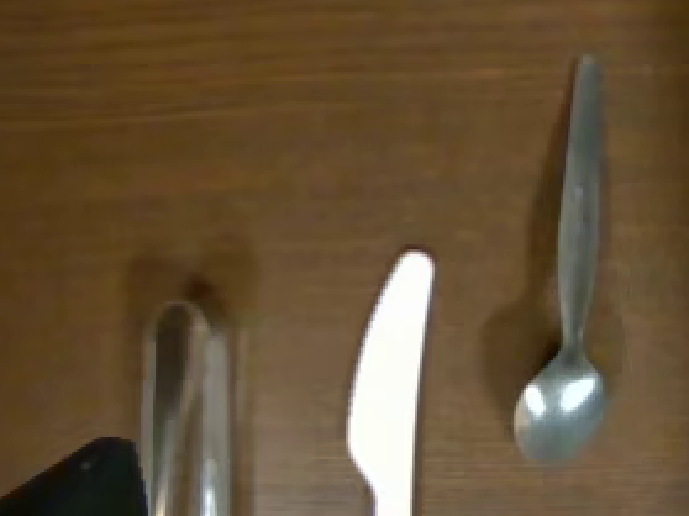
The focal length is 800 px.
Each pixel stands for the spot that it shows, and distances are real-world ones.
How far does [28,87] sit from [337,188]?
0.114 meters

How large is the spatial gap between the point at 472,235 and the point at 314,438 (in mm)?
90

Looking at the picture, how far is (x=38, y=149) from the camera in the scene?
294mm

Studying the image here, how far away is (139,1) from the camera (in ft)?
0.898

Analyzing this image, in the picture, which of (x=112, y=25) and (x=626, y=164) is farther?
(x=112, y=25)

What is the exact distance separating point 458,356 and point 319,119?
9.0 centimetres

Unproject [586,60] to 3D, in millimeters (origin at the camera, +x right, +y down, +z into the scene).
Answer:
(75, -61, 238)

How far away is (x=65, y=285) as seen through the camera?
0.986 feet

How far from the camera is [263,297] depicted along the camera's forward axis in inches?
11.08

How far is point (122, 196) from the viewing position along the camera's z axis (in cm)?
28.8

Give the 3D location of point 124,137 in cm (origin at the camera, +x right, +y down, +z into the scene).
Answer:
(-7.4, -4.2, 28.4)

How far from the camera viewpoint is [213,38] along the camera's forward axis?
0.883 ft

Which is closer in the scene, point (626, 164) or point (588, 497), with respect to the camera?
point (626, 164)

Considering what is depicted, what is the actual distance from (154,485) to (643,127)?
212 mm

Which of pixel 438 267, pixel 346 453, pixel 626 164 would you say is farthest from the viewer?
pixel 346 453

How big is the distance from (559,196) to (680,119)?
1.75 inches

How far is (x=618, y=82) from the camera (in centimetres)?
23.7

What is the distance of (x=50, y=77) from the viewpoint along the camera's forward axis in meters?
0.287

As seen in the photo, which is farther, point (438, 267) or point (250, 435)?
point (250, 435)

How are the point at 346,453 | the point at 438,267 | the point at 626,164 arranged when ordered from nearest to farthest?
the point at 626,164 < the point at 438,267 < the point at 346,453

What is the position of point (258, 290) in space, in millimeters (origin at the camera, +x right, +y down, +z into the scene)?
(-28, 10, 282)

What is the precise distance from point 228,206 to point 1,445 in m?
0.128

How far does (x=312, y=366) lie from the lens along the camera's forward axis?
11.08 inches
